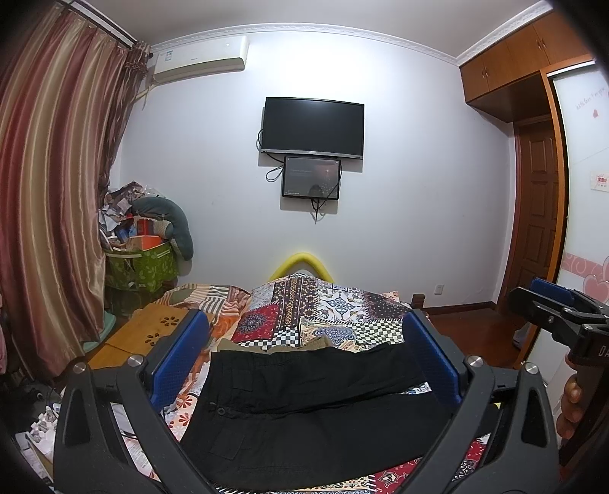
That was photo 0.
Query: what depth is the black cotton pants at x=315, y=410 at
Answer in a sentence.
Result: From where the picture was taken, the black cotton pants at x=315, y=410 are about 0.38 m away.
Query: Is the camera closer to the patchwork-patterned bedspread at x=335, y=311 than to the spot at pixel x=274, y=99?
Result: Yes.
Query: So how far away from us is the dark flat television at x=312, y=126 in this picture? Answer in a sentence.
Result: Looking through the camera, the dark flat television at x=312, y=126 is about 1.51 m away.
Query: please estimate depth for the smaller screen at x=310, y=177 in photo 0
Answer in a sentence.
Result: From the lens, the smaller screen at x=310, y=177 in photo 0 is about 1.58 m away.
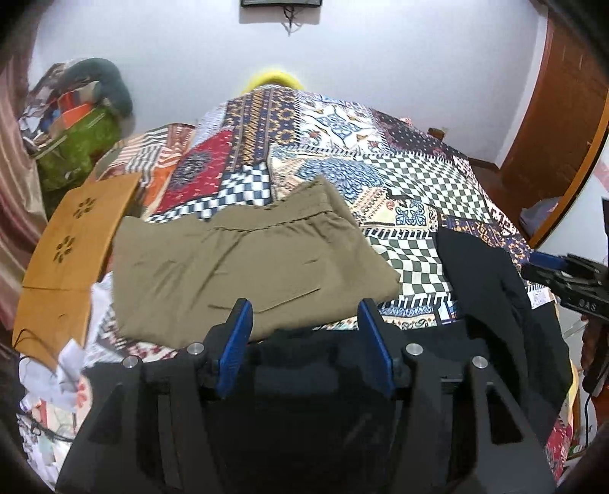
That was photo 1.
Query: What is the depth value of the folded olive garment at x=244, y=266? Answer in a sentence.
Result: Seen from the camera, the folded olive garment at x=244, y=266 lies at a depth of 0.25 m.
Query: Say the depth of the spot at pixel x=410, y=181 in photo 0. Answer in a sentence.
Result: The distance between the lens and the spot at pixel x=410, y=181 in photo 0 is 1.67 m.
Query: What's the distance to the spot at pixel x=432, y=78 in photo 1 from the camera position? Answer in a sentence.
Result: Along the camera's viewing axis, the spot at pixel x=432, y=78 in photo 1 is 1.08 m out.
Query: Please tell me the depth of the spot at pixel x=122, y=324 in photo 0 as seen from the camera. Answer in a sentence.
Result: The spot at pixel x=122, y=324 in photo 0 is at a depth of 1.30 m.
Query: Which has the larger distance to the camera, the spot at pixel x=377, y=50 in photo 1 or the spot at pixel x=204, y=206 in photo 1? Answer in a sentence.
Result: Seen from the camera, of the spot at pixel x=377, y=50 in photo 1 and the spot at pixel x=204, y=206 in photo 1 the further one is the spot at pixel x=377, y=50 in photo 1.
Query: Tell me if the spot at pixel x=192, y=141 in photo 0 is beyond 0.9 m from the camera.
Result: Yes.
